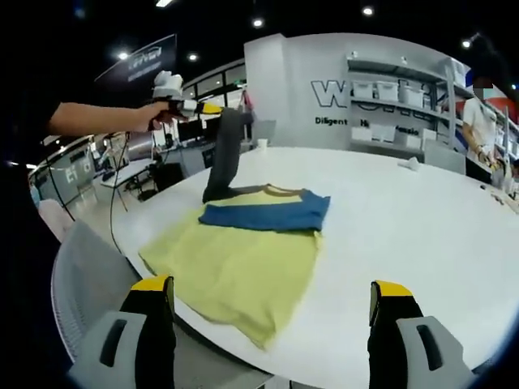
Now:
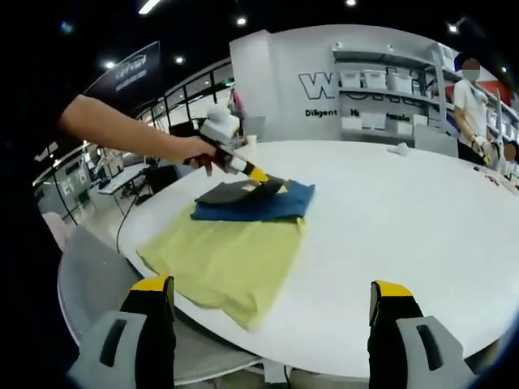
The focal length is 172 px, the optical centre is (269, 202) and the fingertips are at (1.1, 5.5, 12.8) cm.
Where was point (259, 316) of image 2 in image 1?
[277, 335]
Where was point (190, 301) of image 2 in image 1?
[200, 314]
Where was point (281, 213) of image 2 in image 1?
[297, 224]
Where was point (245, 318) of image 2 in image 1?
[262, 337]
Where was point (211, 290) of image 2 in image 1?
[223, 304]
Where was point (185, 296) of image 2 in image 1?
[193, 308]
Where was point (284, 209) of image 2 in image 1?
[299, 220]
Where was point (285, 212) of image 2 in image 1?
[301, 224]
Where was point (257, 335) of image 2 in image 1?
[273, 354]
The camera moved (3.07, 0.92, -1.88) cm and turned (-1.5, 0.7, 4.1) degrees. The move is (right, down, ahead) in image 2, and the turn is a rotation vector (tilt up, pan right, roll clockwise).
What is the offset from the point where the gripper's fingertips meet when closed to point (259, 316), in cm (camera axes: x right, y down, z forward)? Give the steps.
In image 1: (277, 335)
Lens distortion: too large to triangulate
Depth by eye ≈ 18.9 cm
Right of the camera ≈ -1.3 cm
Down from the camera ≈ 14.9 cm
From the fingertips = (right, down, depth) - fingertips = (-1.3, 14.9, 18.9) - (1.1, 5.5, 12.8) = (-2.4, 9.4, 6.1) cm
Between the fingers? no
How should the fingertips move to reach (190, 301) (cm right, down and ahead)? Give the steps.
In image 1: (200, 314)
Lens distortion: too large to triangulate
Depth by eye ≈ 21.6 cm
Right of the camera ≈ -12.3 cm
Down from the camera ≈ 15.4 cm
From the fingertips = (right, down, depth) - fingertips = (-12.3, 15.4, 21.6) - (1.1, 5.5, 12.8) = (-13.4, 9.9, 8.8) cm
Between the fingers? no
